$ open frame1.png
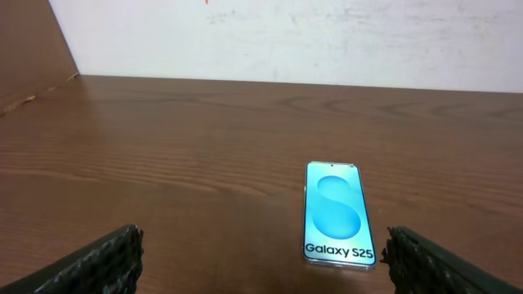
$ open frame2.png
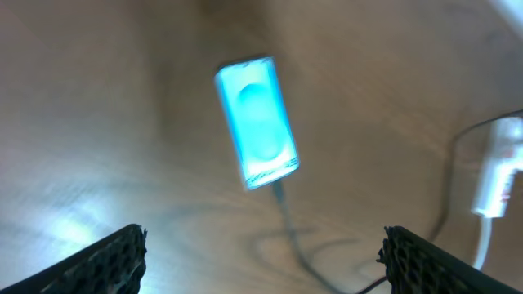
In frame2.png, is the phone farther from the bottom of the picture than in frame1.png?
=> yes
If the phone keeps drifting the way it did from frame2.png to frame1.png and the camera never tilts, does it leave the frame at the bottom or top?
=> bottom
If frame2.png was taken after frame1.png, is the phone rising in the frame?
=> yes
